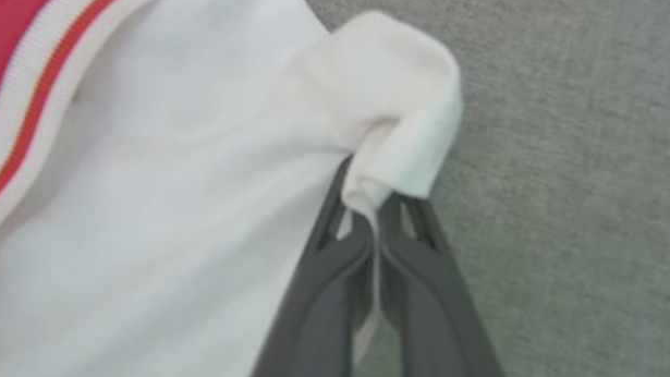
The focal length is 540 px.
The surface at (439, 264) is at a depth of 74 mm.
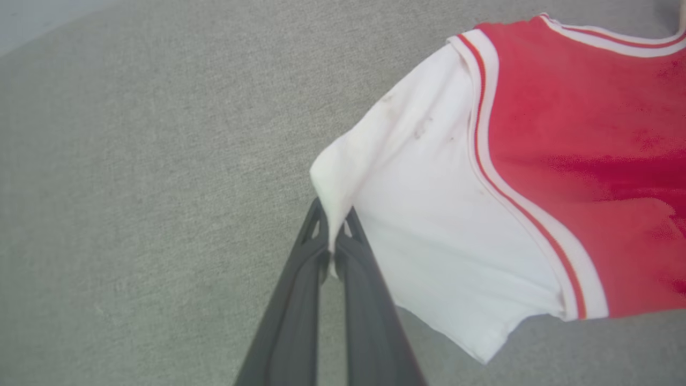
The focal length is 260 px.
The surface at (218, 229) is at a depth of 157 mm.
